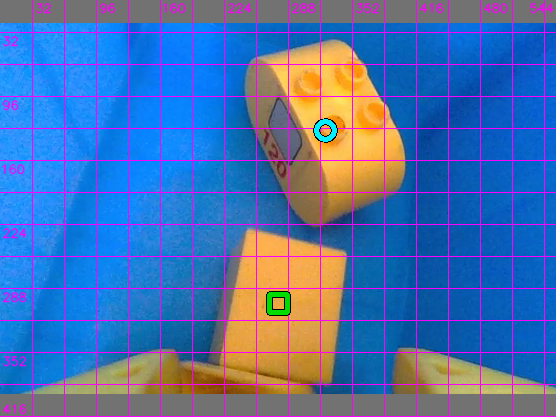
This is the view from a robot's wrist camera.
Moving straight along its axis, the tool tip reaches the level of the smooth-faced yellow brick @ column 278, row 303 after 1 inch.
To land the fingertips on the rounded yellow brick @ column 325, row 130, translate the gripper 0 inches right, 2 inches up and 2 inches forward.
